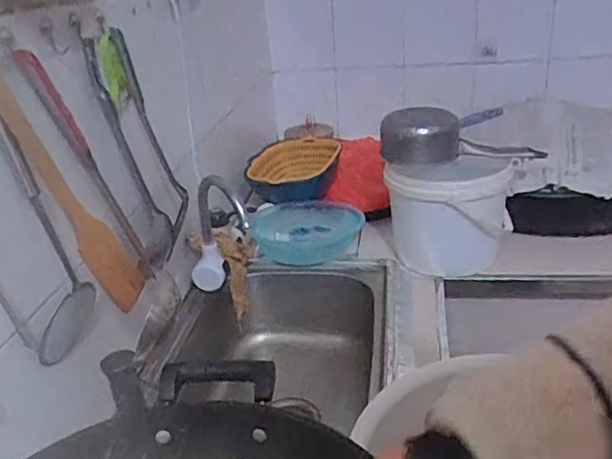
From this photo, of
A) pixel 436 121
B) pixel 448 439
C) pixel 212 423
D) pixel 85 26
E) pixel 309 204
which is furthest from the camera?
pixel 309 204

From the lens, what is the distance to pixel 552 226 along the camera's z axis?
1092mm

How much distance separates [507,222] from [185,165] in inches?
23.96

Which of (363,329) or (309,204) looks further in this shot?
(309,204)

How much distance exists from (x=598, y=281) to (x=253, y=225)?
25.42 inches

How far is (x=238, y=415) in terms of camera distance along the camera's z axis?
0.499 meters

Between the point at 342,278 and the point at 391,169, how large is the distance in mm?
240

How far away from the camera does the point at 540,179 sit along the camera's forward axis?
3.623 ft

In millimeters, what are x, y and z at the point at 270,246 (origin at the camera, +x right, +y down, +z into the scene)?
(-71, 35, 1156)

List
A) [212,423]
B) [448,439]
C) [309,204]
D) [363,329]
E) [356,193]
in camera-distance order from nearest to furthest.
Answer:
[448,439] → [212,423] → [363,329] → [309,204] → [356,193]

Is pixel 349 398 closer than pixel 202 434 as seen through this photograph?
No

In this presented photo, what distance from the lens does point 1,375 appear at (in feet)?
1.882

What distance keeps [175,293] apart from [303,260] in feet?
1.545

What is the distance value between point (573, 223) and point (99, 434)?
0.934 metres

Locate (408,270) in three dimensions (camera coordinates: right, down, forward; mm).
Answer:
(198, 80, 1109)

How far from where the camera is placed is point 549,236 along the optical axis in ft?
3.633

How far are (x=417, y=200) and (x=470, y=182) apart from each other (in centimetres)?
9.4

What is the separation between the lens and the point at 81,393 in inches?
26.27

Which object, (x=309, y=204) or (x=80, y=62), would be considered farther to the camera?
(x=309, y=204)

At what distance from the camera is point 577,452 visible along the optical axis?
0.293 metres

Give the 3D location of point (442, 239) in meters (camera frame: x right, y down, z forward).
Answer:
(0.254, 0.019, 1.071)

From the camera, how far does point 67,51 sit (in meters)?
0.682

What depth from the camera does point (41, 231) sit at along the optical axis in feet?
1.976
